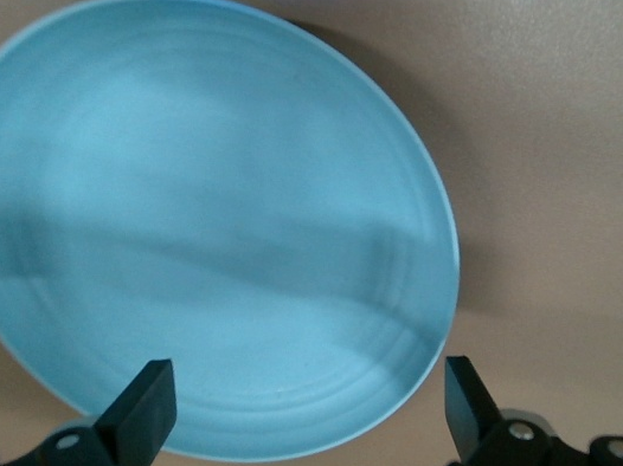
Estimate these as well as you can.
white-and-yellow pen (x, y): white-and-yellow pen not found
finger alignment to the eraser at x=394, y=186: no eraser in view
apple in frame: no
blue plate position in the image: x=197, y=219
